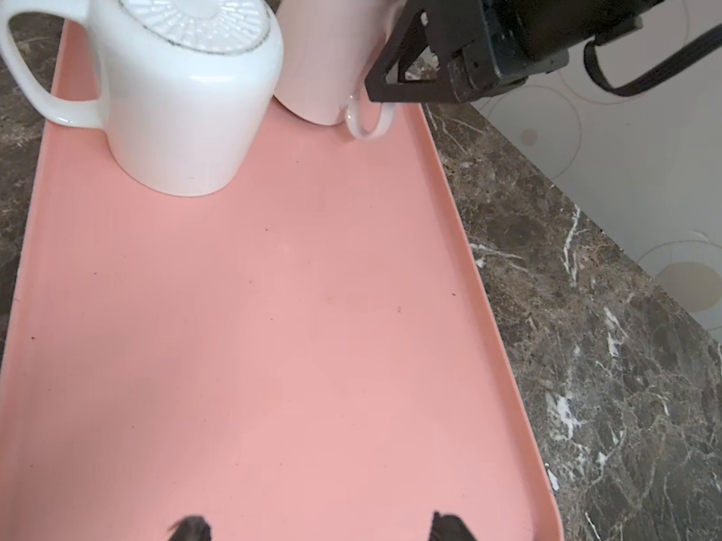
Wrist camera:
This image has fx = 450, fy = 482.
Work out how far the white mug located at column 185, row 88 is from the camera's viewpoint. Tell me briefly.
196 mm from the camera.
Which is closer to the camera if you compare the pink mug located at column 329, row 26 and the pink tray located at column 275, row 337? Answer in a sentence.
The pink tray is closest.
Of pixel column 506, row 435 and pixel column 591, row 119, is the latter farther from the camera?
Yes
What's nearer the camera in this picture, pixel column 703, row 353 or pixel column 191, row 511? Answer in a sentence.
The closer one is pixel column 191, row 511.
